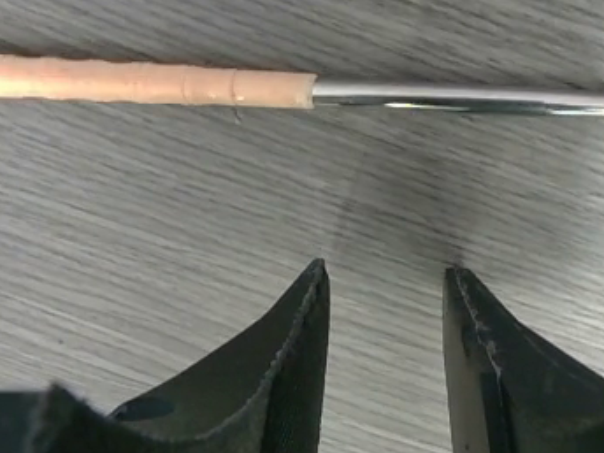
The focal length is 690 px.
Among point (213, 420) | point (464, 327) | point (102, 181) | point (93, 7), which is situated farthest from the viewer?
point (102, 181)

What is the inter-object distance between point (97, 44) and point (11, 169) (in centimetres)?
4.1

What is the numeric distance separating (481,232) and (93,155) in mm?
85

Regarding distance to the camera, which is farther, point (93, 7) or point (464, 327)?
point (93, 7)

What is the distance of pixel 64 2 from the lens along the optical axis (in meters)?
0.137

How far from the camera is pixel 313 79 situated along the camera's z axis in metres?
0.132

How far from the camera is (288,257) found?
0.159 metres

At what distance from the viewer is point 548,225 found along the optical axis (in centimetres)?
13.7

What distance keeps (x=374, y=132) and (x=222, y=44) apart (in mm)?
34

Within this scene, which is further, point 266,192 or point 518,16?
point 266,192

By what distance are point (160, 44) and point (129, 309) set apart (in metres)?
0.074

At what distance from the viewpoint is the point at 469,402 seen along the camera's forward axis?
0.309ft

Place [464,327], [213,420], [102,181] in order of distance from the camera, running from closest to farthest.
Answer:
[213,420] → [464,327] → [102,181]

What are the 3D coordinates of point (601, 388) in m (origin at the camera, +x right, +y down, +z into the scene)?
(0.035, 0.019, 0.077)

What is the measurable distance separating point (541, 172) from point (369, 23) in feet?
0.145

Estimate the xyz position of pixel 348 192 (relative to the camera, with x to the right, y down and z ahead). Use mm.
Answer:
(10, -7, 145)

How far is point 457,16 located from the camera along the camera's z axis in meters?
0.118

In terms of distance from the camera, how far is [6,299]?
191mm

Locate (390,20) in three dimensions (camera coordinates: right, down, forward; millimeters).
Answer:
(16, -37, 122)

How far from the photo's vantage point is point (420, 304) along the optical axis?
0.158 metres

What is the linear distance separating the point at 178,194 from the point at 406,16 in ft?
0.215

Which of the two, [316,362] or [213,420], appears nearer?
[213,420]

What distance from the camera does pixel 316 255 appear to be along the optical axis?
157 millimetres
